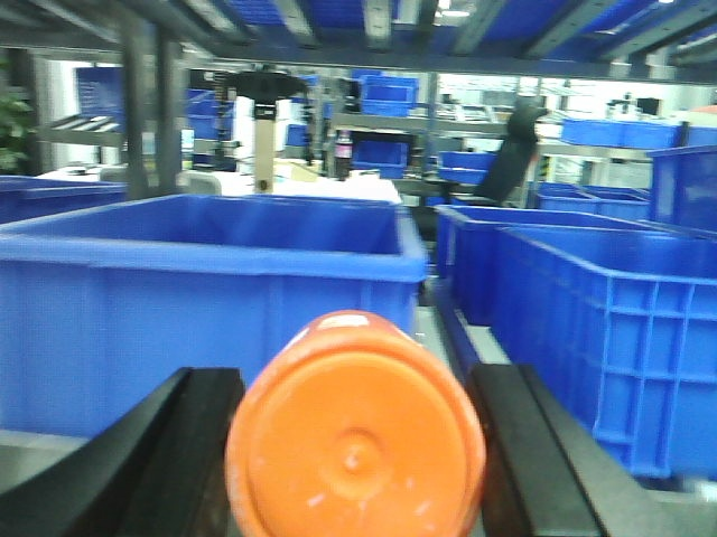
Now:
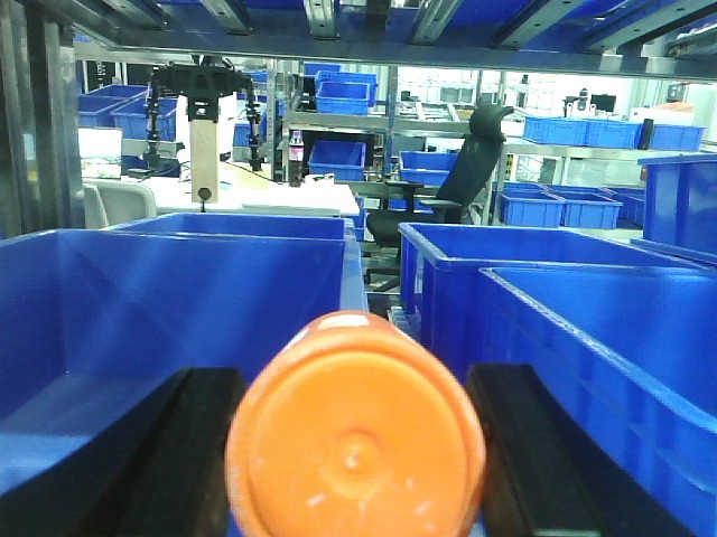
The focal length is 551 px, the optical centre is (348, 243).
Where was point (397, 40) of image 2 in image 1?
[438, 52]
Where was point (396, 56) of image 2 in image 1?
[437, 65]
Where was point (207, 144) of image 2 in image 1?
[267, 142]
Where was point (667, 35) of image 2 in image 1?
[668, 46]
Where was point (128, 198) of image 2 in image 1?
[202, 187]
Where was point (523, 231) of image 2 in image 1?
[546, 212]
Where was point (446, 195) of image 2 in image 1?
[482, 192]
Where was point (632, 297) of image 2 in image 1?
[618, 252]
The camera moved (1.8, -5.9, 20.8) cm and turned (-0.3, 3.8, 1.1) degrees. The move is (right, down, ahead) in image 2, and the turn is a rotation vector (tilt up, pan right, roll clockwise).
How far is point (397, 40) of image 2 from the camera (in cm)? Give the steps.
Same point in image 1: (438, 52)
Lens distortion: small
Without the rotation = (438, 52) rotated by (0.3, -3.8, -1.1) degrees = (397, 49)
Parallax in y = 49 − 40 = 9 px, too small to triangulate
Estimated depth ≈ 94.9 cm
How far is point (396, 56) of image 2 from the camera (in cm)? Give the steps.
Same point in image 1: (437, 65)
Lens distortion: small
Without the rotation = (437, 65) rotated by (0.3, -3.8, -1.1) degrees = (397, 62)
Parallax in y = 62 − 56 = 6 px, too small to triangulate
Estimated depth ≈ 95.7 cm
